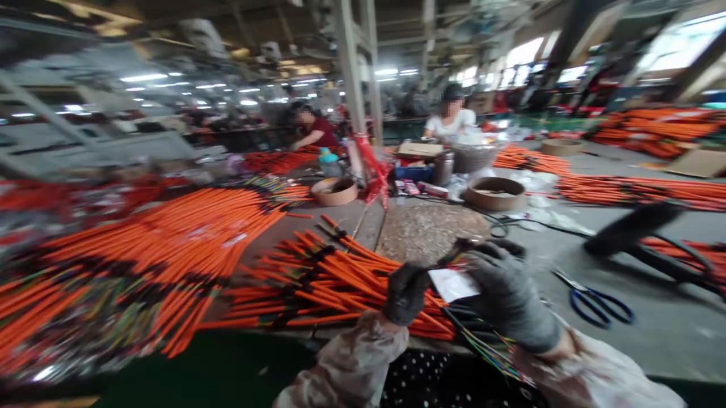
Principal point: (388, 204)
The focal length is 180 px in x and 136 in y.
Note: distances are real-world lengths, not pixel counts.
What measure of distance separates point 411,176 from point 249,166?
4.057ft

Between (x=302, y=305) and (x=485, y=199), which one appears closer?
(x=302, y=305)

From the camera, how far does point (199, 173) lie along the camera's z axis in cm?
115.5

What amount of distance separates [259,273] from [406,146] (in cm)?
108.2

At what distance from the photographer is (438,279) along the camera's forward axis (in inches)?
7.35

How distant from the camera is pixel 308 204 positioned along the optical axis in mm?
886

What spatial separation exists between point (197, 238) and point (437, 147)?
1208 mm

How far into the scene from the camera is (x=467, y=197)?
77.1cm

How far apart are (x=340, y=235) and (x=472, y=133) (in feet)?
2.755

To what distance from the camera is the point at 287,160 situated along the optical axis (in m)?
1.451

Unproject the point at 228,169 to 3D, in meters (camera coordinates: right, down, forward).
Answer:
(-1.105, -0.323, 1.226)

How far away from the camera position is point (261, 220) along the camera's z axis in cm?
71.2

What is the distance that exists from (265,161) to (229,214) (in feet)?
3.368

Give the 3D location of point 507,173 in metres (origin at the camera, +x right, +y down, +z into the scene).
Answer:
(0.639, -0.221, 0.951)

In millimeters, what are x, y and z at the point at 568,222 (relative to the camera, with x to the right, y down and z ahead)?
(641, 81, 632)

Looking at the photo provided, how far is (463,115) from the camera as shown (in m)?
1.344

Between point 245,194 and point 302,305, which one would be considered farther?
point 245,194

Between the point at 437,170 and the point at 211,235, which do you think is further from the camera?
the point at 437,170

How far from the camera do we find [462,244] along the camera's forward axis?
18.7 cm

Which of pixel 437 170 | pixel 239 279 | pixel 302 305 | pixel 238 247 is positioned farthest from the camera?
pixel 437 170

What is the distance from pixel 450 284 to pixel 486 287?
1.65 inches

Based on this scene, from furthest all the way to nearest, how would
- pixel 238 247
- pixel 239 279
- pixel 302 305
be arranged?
pixel 238 247, pixel 239 279, pixel 302 305

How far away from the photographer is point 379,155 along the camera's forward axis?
1.063 metres
